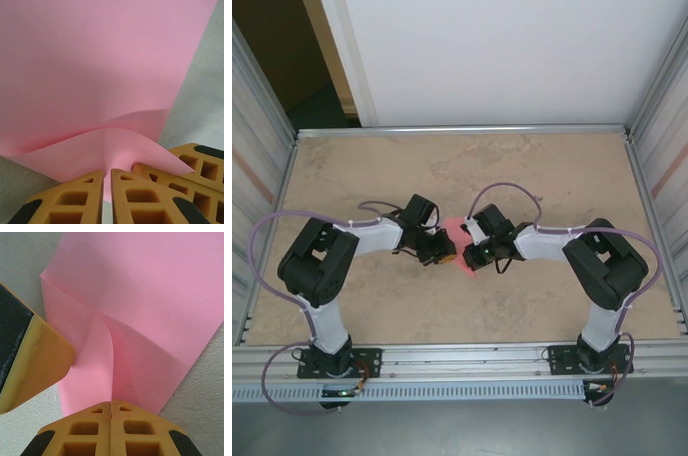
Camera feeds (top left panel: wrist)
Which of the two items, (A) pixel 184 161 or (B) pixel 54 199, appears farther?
(A) pixel 184 161

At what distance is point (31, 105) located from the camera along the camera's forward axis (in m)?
0.059

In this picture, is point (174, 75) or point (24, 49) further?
point (174, 75)

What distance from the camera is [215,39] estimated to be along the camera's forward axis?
122 mm

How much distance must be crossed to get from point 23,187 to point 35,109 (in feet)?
0.112

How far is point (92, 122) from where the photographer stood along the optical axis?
8.2 centimetres

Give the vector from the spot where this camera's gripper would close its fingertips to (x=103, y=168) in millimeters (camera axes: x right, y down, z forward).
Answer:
(-1, -3, 4)

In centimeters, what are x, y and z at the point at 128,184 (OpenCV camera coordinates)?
(0.7, 2.9, 7.4)

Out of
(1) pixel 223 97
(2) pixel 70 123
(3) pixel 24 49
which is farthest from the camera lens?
(1) pixel 223 97

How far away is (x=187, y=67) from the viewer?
0.376ft

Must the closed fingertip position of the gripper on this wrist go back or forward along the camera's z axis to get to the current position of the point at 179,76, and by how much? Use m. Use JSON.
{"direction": "forward", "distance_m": 0.020}

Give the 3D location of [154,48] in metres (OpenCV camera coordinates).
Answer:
(0.021, -0.031, 0.088)

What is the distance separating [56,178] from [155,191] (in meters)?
0.042

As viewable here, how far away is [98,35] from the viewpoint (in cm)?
6.5

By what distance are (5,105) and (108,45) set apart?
0.042 meters

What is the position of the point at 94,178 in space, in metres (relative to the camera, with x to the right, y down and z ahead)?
(-0.008, 0.029, 0.080)

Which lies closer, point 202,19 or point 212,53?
point 202,19

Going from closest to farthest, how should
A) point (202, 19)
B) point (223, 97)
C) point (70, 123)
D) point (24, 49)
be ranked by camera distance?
point (24, 49), point (70, 123), point (202, 19), point (223, 97)

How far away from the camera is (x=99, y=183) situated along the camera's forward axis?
0.249ft

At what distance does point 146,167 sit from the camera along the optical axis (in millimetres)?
113

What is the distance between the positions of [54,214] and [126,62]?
6.4 centimetres

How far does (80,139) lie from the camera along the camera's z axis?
0.079 m

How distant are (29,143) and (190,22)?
0.319 feet

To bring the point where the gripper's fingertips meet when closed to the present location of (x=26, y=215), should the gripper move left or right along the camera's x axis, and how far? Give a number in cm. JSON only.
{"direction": "left", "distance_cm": 2.3}

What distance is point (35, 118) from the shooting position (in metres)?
0.062

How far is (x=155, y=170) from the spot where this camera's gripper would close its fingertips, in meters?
0.034

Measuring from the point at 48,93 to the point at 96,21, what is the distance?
30mm
